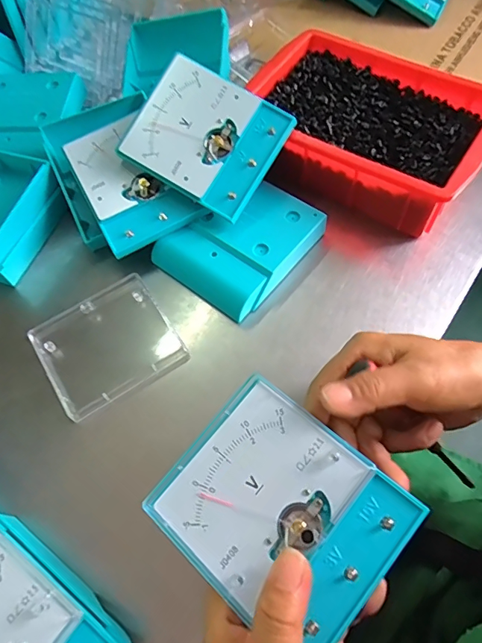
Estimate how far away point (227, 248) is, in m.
0.360
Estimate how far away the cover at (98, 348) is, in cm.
34.9
